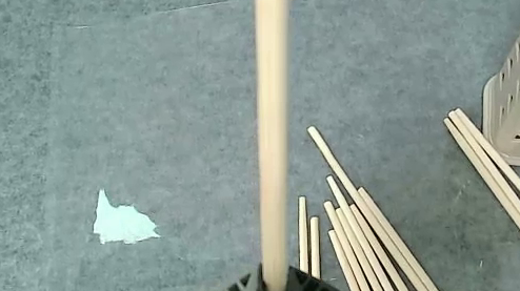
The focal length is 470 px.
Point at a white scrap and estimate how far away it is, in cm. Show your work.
Position in the image: (123, 222)
Edge pixels: (95, 216), (148, 216)
Size in the image = 148 - 95 = 53 px
True size ≈ 4.0 cm
Depth = focal length · true size / size in the image = 470 · 4.0 / 53 = 35.5 cm
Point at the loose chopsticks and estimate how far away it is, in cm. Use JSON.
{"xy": [391, 266], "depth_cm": 31.6}
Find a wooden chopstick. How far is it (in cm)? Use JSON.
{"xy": [272, 129], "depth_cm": 10.5}
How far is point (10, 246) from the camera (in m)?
0.345
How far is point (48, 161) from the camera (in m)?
0.365
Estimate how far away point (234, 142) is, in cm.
35.8
